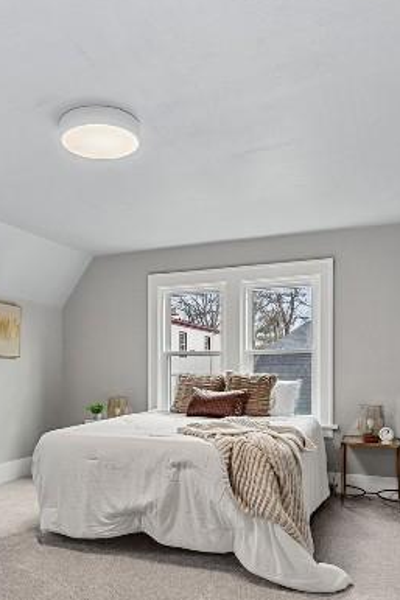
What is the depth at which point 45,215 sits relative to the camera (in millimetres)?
4870

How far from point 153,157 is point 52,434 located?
6.21ft

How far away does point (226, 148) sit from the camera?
360cm

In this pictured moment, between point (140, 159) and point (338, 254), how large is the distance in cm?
247

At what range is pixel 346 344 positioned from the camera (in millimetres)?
5398

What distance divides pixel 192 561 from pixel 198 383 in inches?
87.2

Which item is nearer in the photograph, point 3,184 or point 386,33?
point 386,33

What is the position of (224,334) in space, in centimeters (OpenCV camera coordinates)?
(24, 38, 586)

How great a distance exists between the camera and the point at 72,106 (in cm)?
302

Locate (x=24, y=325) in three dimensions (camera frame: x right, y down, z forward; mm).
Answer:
(-1872, 289, 6024)

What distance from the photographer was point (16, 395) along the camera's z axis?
5840mm

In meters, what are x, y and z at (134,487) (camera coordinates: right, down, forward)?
(-0.41, 1.18, 3.47)

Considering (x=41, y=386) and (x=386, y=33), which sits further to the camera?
(x=41, y=386)

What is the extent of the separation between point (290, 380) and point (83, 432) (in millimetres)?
2468

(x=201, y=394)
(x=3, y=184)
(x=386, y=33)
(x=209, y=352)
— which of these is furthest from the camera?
(x=209, y=352)

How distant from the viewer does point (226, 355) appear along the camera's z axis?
19.2ft

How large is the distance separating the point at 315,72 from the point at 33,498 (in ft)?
13.0

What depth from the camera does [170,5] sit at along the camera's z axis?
2.27m

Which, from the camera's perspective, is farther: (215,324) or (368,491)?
(215,324)

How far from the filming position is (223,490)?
3237 mm

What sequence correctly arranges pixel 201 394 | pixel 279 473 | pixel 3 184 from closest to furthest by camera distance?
1. pixel 279 473
2. pixel 3 184
3. pixel 201 394

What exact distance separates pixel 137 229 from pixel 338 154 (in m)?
2.14

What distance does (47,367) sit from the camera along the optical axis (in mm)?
6345
